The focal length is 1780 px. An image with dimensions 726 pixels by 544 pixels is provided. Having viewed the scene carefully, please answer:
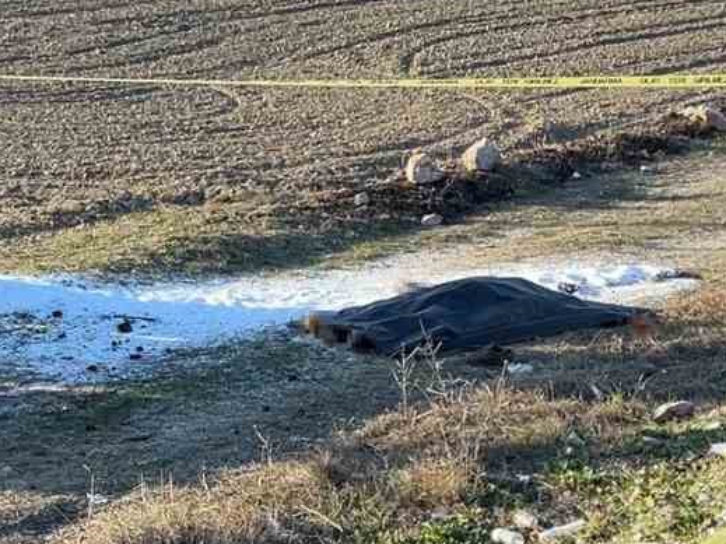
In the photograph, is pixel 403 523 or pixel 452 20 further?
pixel 452 20

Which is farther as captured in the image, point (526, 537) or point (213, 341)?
point (213, 341)

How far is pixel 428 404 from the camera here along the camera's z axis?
923 cm

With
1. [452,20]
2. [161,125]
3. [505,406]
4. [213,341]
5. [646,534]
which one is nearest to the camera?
[646,534]

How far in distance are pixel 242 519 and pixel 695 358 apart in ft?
13.3

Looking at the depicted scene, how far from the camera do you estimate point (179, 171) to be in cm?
1571

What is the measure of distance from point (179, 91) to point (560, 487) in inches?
511

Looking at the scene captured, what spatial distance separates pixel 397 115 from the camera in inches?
739

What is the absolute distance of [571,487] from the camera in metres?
7.51

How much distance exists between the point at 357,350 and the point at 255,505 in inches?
141

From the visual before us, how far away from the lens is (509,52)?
930 inches

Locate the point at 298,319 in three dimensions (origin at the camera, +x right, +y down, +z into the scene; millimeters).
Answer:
(-408, 301, 11336)

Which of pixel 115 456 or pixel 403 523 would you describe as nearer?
pixel 403 523

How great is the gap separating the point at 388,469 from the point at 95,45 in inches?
625

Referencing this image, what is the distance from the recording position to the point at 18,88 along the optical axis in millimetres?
19373

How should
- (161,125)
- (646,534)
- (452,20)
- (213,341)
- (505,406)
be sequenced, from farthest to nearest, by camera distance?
(452,20) → (161,125) → (213,341) → (505,406) → (646,534)

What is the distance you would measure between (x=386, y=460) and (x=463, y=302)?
311 cm

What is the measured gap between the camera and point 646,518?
6917 mm

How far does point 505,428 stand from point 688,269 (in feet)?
17.2

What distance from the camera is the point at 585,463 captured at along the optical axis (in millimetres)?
7861

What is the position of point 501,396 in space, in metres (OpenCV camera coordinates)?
(0.66, 0.60, 8.69)

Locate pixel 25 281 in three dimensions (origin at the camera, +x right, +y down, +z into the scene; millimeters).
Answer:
(-2257, 57, 11830)

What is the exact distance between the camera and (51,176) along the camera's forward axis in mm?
15224
